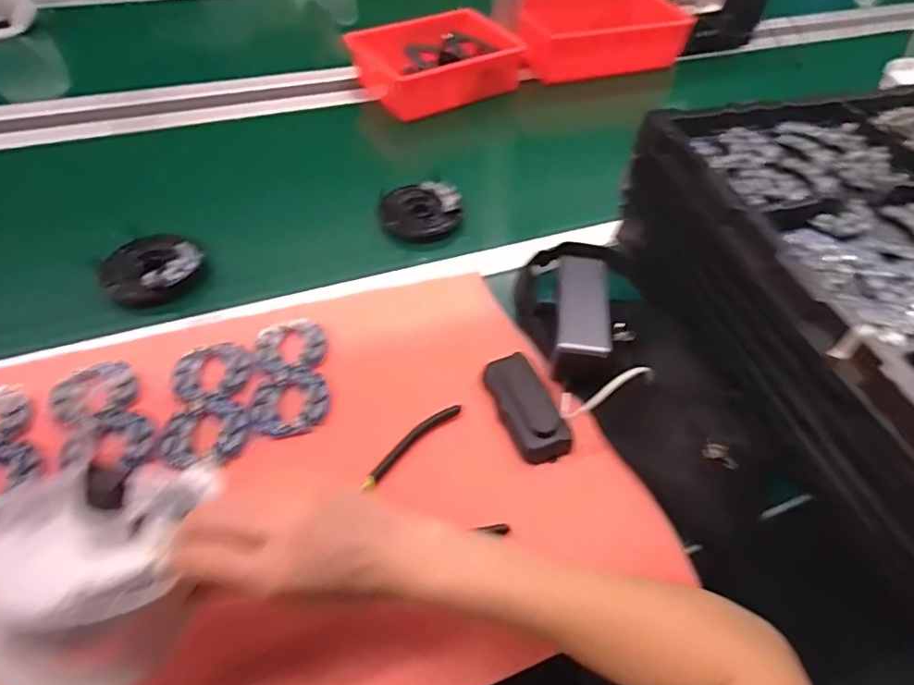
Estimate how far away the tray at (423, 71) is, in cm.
87.7
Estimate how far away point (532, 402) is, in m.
0.465
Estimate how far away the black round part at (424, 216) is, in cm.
67.6
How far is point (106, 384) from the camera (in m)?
0.456
